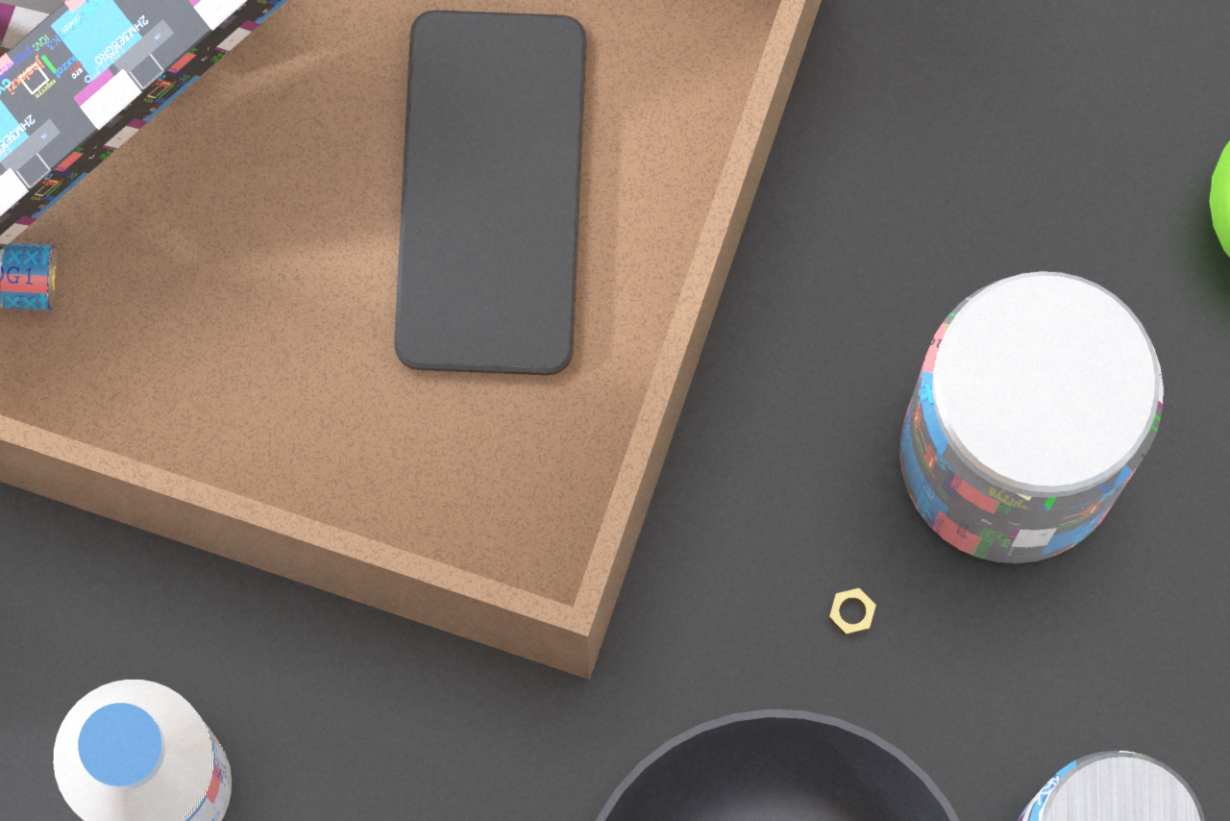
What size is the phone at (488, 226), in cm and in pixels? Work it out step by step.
Physical size: about 14.6 cm
Edge pixels: (482, 372), (498, 12)
Apparent size = sqrt((498 - 482)^2 + (372 - 12)^2) = 360 px
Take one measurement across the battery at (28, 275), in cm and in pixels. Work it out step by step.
Physical size: about 2.5 cm
Edge pixels: (28, 243), (28, 309)
Apparent size = 309 - 243 = 66 px
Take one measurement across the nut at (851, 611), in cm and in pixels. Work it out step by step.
Physical size: about 1.9 cm
Edge pixels: (845, 636), (858, 588)
Apparent size = sqrt((858 - 845)^2 + (636 - 588)^2) = 50 px
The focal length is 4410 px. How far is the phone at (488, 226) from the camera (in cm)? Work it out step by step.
Distance = focal length * physical size / apparent size = 4410 * 14.6 / 360 = 178.8 cm
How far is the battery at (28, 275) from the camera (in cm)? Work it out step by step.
Distance = focal length * physical size / apparent size = 4410 * 2.5 / 66 = 167.0 cm
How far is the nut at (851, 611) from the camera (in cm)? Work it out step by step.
Distance = focal length * physical size / apparent size = 4410 * 1.9 / 50 = 167.6 cm
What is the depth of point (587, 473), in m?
1.726
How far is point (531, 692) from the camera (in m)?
1.712
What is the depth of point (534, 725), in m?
1.710
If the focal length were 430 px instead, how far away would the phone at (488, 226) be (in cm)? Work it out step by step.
Distance = focal length * physical size / apparent size = 430 * 14.6 / 360 = 17.4 cm
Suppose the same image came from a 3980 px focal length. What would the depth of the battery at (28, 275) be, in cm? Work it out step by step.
Distance = focal length * physical size / apparent size = 3980 * 2.5 / 66 = 150.8 cm
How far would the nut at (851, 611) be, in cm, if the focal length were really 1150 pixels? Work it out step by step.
Distance = focal length * physical size / apparent size = 1150 * 1.9 / 50 = 43.7 cm
